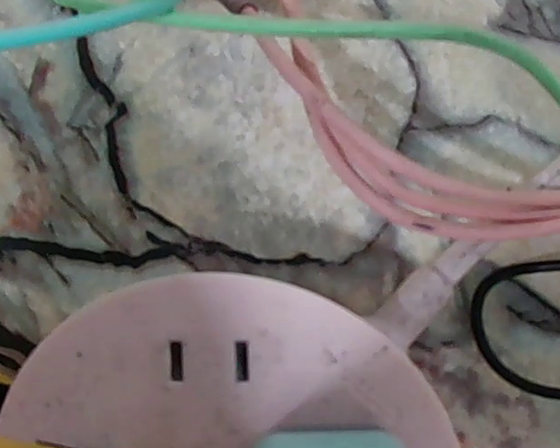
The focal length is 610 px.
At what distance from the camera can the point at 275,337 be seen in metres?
0.113

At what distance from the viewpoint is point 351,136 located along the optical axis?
5.60 inches

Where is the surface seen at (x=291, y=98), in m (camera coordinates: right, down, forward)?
(0.003, -0.031, 0.150)

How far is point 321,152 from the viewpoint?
14.8cm

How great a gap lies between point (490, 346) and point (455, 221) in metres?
0.032

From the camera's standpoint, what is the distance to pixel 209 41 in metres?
0.153

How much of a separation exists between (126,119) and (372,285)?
7.4 cm

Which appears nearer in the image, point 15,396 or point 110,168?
point 15,396

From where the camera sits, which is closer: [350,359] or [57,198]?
[350,359]

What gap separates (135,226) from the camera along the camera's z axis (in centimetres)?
14.6

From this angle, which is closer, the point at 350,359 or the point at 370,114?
the point at 350,359

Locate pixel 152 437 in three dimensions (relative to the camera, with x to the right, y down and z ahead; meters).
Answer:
(-0.025, 0.041, 0.110)

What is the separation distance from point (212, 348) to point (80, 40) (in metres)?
0.094

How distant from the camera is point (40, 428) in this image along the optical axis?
11.1 centimetres

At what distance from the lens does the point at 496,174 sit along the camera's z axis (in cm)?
14.7

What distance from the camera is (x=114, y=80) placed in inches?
5.97

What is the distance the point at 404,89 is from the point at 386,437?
3.58 inches

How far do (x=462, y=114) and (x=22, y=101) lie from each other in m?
0.117

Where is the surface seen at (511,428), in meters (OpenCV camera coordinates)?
(0.057, 0.051, 0.137)

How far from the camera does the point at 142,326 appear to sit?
114mm
